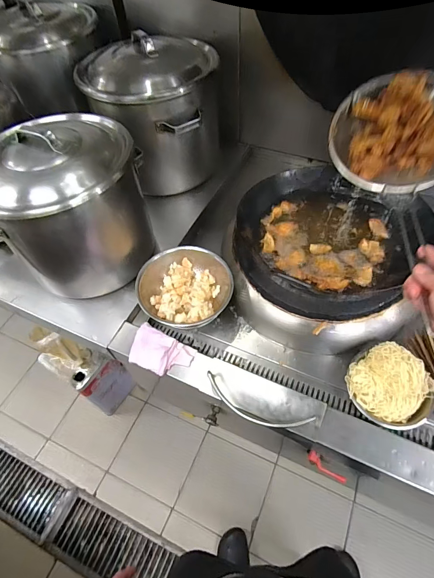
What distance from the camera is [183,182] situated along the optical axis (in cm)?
104.7

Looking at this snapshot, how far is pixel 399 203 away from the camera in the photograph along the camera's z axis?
2.506ft

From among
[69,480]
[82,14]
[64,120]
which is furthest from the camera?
[69,480]

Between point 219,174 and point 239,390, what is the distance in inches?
26.88

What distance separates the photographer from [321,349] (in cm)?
79.9

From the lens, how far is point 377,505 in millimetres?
1103

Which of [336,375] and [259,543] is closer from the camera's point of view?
[336,375]

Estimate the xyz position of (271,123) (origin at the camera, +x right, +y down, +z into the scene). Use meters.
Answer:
(0.175, -0.532, 1.077)

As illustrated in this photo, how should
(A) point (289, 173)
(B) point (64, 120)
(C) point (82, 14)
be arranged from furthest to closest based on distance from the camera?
(C) point (82, 14)
(A) point (289, 173)
(B) point (64, 120)

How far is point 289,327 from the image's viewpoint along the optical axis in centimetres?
78.1

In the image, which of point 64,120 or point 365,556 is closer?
point 64,120

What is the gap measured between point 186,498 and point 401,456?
861 millimetres

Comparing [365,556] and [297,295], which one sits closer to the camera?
[297,295]

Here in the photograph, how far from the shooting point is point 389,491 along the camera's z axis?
1.100 meters

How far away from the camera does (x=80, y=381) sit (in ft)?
3.716

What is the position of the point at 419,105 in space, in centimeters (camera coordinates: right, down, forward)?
(35.3, -32.1, 58.5)

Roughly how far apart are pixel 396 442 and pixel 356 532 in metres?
0.723

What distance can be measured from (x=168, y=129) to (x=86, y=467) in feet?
3.939

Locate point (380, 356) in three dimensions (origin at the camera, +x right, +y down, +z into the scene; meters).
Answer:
(0.327, 0.134, 0.669)

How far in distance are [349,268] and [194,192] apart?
0.561m

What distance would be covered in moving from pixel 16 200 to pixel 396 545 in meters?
1.421

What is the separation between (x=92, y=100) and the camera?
87.4 centimetres

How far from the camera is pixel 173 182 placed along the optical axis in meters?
1.040
